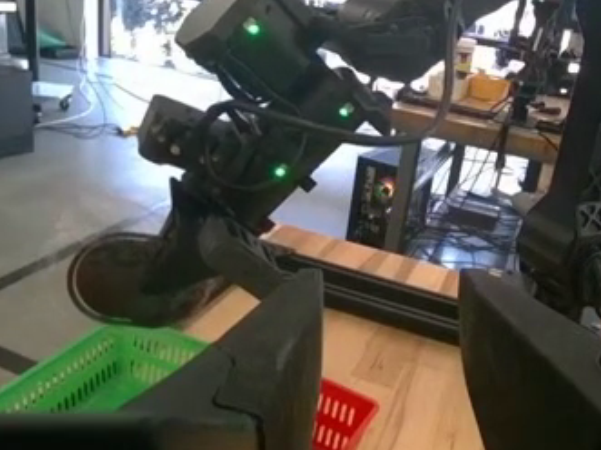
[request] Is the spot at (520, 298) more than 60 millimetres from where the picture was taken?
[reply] yes
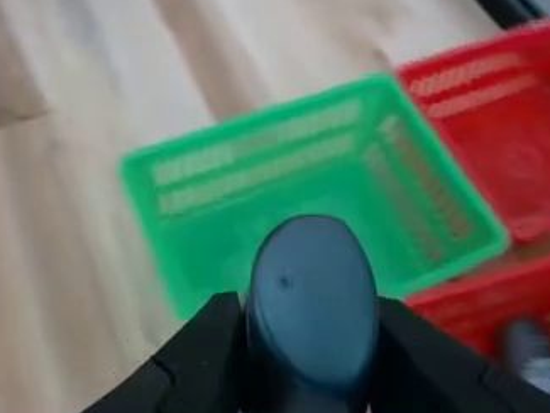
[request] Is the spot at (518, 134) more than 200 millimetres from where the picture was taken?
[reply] yes
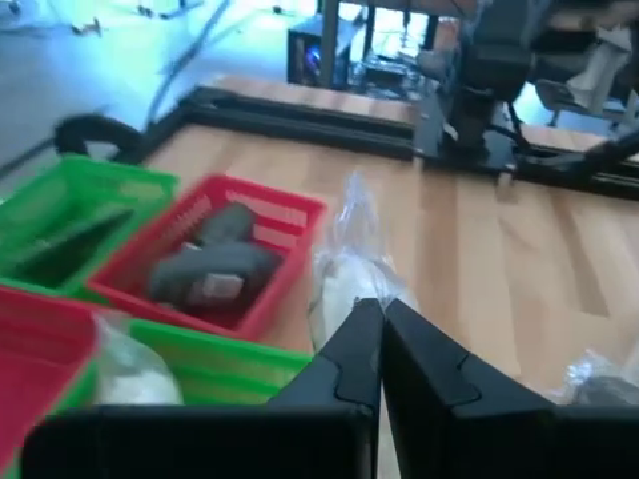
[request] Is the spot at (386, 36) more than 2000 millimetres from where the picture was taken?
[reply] yes
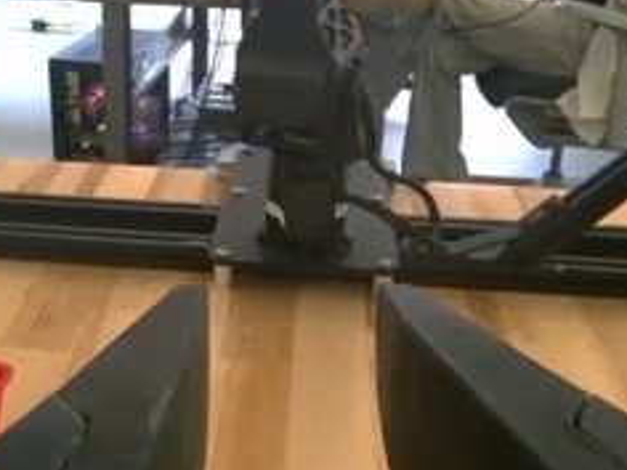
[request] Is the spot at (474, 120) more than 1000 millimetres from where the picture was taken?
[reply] yes
